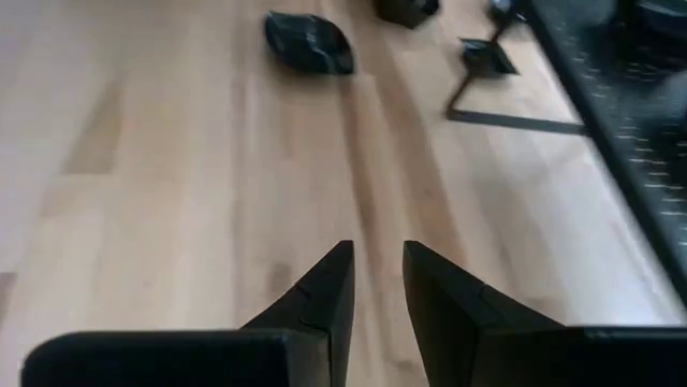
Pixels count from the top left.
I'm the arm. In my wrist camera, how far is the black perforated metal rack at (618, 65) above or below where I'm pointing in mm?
up: 55 mm

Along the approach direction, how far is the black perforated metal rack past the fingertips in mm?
about 153 mm

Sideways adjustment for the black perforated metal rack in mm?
right: 171 mm

